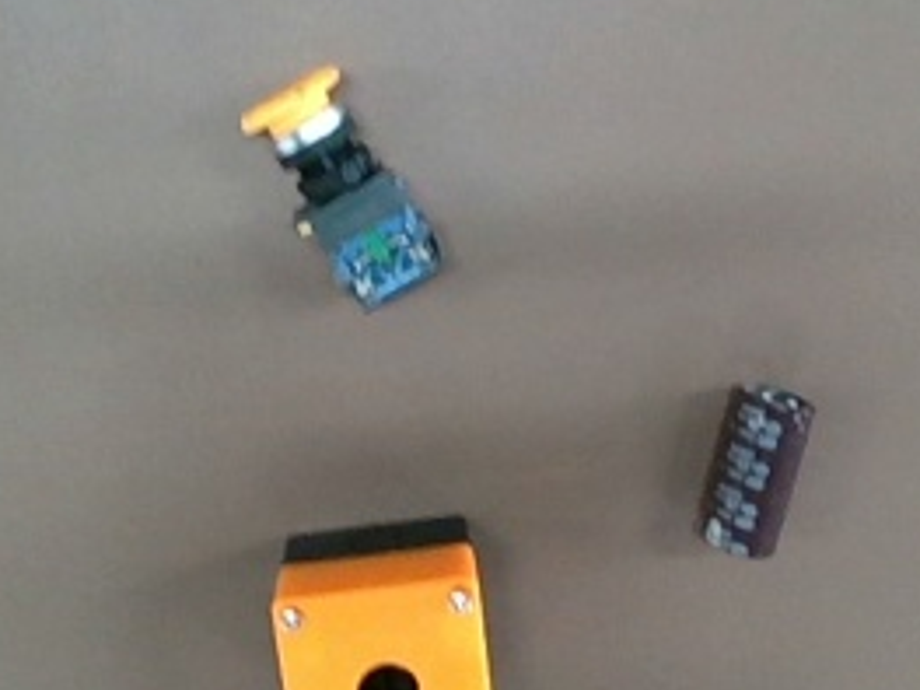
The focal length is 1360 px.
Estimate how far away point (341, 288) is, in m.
0.503
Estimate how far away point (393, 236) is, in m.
0.474
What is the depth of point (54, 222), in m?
0.486
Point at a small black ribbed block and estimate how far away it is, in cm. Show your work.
Pixel: (757, 464)
Endpoints: (729, 555), (776, 390)
Size in pixels = √((776 - 729)² + (555 - 390)²) = 172 px
Physical size ≈ 6.6 cm
Distance from the camera = focal length × physical size / size in pixels = 1360 × 6.6 / 172 = 52.2 cm
